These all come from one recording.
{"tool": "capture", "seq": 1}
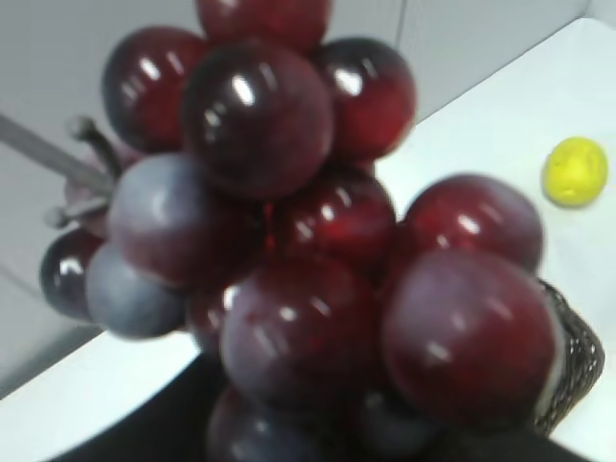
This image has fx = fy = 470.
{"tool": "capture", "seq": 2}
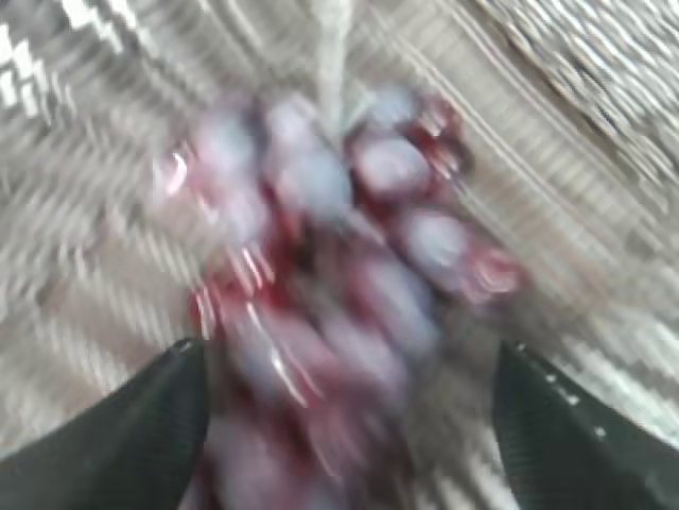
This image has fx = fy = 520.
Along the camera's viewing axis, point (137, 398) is 0.091 m out.
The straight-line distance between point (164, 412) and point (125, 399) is 0.008 m.
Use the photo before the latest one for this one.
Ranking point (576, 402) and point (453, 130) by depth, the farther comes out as point (453, 130).
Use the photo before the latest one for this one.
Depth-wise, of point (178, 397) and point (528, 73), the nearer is point (178, 397).
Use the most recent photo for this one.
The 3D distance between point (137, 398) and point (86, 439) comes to 0.013 m.
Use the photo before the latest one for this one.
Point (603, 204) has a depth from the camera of 0.558 m.
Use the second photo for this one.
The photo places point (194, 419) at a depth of 0.110 m.
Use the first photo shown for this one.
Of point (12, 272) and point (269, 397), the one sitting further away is point (12, 272).
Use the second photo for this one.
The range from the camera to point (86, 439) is 0.079 m.
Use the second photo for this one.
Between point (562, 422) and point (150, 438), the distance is 0.069 m.
